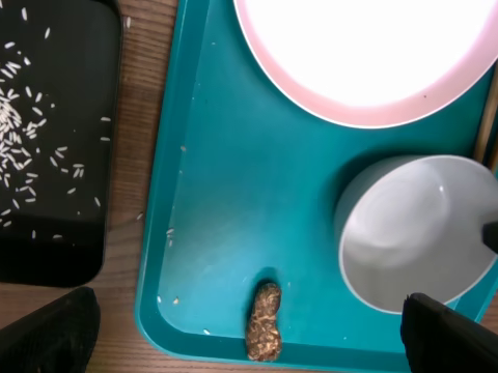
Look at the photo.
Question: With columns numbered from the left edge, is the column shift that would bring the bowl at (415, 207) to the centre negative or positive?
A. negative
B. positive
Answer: A

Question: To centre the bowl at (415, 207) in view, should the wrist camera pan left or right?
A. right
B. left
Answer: A

